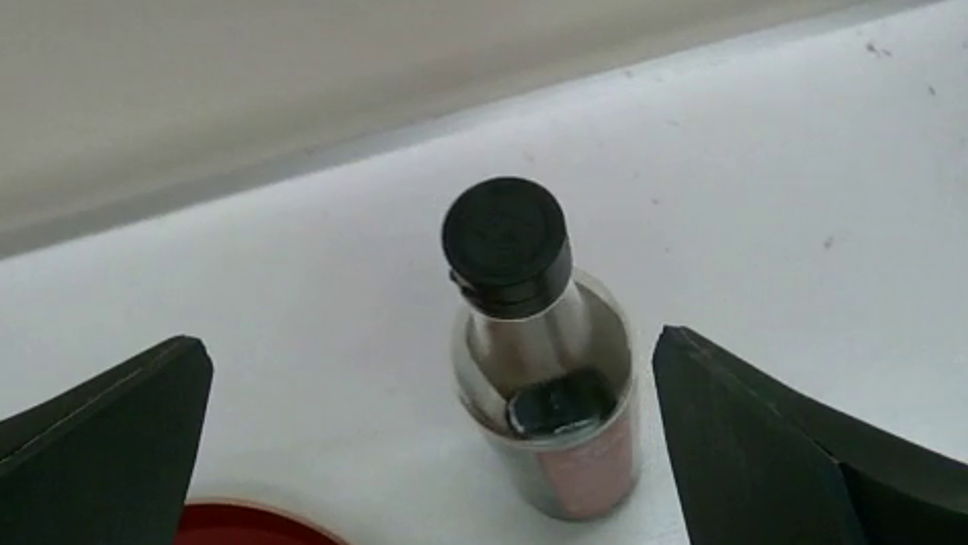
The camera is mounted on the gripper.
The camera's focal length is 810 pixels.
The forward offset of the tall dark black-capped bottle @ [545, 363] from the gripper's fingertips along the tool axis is 4.5cm.
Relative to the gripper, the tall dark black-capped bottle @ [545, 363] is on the right.
